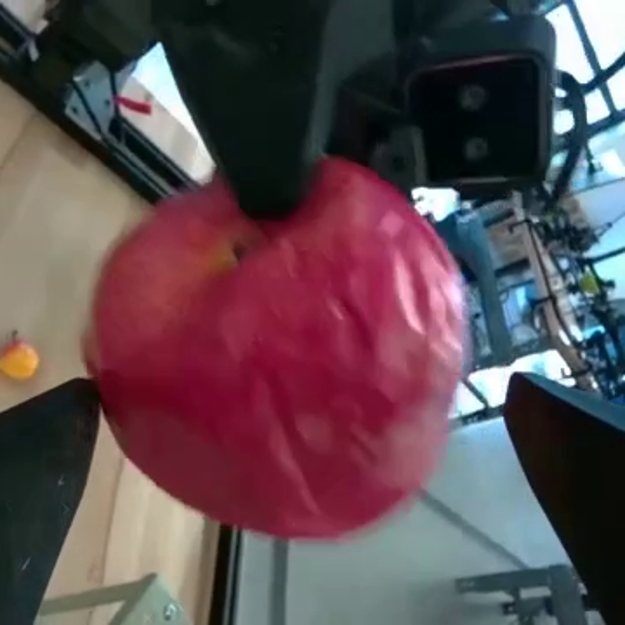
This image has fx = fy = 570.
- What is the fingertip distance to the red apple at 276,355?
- That's about 1.0 in.
